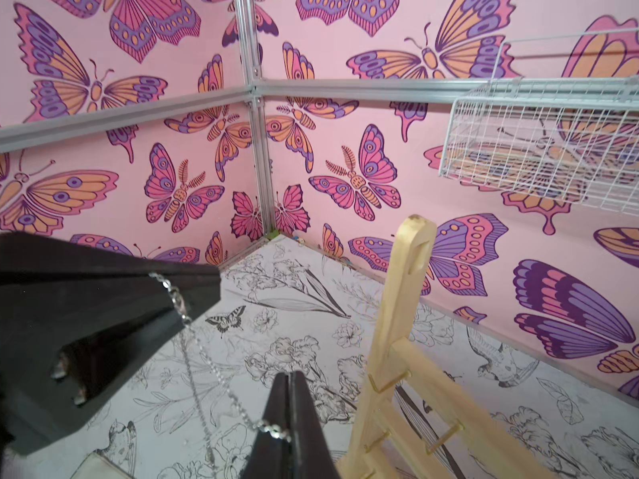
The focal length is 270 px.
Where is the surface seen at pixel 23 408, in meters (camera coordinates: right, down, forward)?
(-0.090, 0.048, 0.072)

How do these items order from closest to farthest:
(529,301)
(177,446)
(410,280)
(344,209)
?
(410,280) → (177,446) → (529,301) → (344,209)

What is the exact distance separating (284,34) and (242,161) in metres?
0.303

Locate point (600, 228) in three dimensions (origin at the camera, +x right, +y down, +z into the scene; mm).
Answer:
(394, -16, 433)

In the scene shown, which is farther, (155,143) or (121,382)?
(155,143)

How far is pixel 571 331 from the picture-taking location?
0.511 meters

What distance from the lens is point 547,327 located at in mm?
530

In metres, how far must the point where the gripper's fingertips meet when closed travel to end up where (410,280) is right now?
0.121

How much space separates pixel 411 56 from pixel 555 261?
38.8 cm

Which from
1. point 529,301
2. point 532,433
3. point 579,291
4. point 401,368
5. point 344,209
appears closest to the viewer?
point 401,368

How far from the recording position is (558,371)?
507 millimetres

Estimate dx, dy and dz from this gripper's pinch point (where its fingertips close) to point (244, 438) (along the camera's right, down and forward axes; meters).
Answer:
(-0.105, 0.231, 0.306)

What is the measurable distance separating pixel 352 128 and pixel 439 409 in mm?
510

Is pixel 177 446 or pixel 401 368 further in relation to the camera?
pixel 177 446

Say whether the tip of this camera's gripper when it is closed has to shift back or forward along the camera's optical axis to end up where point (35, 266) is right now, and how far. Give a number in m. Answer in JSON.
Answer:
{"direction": "back", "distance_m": 0.019}

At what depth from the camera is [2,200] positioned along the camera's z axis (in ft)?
1.239

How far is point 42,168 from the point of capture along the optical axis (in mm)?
406

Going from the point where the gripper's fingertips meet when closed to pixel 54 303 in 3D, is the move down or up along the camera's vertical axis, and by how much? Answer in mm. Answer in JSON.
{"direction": "up", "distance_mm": 31}

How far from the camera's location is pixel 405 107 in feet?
1.666

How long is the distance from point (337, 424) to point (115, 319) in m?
0.424

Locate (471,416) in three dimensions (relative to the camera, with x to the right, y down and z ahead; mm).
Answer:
(93, 103, 182)

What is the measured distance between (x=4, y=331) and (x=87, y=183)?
55.7 centimetres

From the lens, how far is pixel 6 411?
0.069m

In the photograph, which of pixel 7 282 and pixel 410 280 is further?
pixel 410 280

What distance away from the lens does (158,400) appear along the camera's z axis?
0.436m

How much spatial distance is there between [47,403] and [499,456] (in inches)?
8.65

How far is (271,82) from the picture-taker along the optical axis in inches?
24.61
